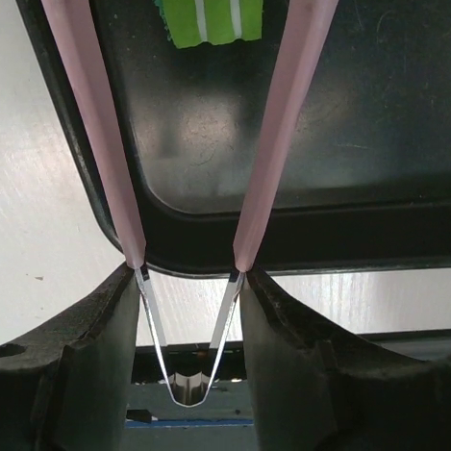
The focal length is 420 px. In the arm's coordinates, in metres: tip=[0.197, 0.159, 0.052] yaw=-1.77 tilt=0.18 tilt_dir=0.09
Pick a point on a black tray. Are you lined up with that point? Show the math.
Black tray: at (441, 177)
Going straight down, the gripper lands at: (196, 195)
Gap right in the picture ≈ 0.100 m
Gap up in the picture ≈ 0.015 m
Picture right, in the arm's axes = (cos(yaw), sin(yaw)) = (cos(-1.77), sin(-1.77)) = (-0.198, -0.980)
Picture up, in the arm's axes = (-sin(yaw), cos(yaw)) = (0.980, -0.198)
Move = gap right × picture right + gap up × picture up = 0.100 × (-0.198, -0.980) + 0.015 × (0.980, -0.198) = (-0.005, -0.101) m
New position = tip + move = (0.197, 0.159) + (-0.005, -0.101) = (0.192, 0.058) m
Length of the move = √((-0.005)² + (-0.101)²) = 0.101 m
Lined up (within 0.02 m)? 0.101 ≥ 0.02, so no
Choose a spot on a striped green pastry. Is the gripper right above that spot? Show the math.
Striped green pastry: at (212, 15)
Going straight down, the gripper lands at: (196, 195)
Gap right in the picture ≈ 0.005 m
Gap up in the picture ≈ 0.076 m
Picture right, in the arm's axes = (cos(yaw), sin(yaw)) = (cos(-1.77), sin(-1.77)) = (-0.198, -0.980)
Picture up, in the arm's axes = (-sin(yaw), cos(yaw)) = (0.980, -0.198)
Move = gap right × picture right + gap up × picture up = 0.005 × (-0.198, -0.980) + 0.076 × (0.980, -0.198) = (0.073, -0.020) m
New position = tip + move = (0.197, 0.159) + (0.073, -0.020) = (0.270, 0.139) m
Length of the move = √(0.073² + (-0.020)²) = 0.076 m
Lined up (within 0.02 m)? 0.076 ≥ 0.02, so no
